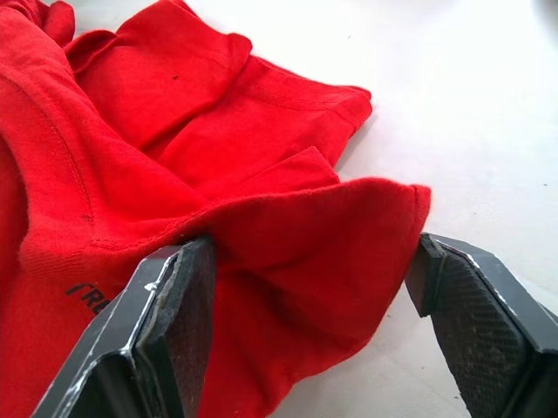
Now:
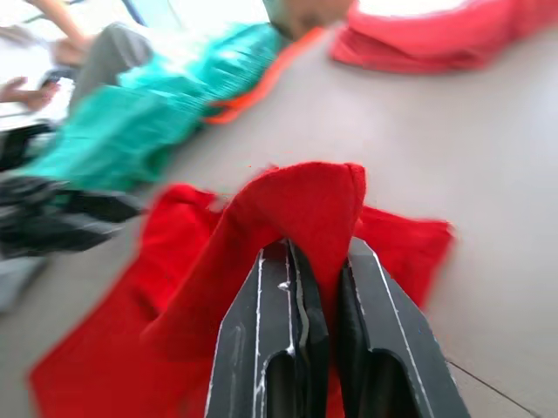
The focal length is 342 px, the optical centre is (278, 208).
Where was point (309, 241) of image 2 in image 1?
moved
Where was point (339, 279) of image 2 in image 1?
on the gripper
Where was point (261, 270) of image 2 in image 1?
on the gripper
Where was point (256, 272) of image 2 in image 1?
on the gripper
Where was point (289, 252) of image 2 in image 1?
on the gripper
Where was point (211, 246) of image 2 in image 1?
on the gripper
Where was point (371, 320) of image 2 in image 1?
on the gripper
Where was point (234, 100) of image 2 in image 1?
out of view
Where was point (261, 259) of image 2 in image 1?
on the gripper
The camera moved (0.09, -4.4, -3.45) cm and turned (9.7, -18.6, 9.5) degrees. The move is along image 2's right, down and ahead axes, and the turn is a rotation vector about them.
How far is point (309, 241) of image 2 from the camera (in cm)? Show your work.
In image 1: it moved, so can't triangulate
Depth ~ 7.2 cm
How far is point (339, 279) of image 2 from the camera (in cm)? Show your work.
In image 1: it moves with the camera, so can't triangulate
Depth ~ 7.1 cm
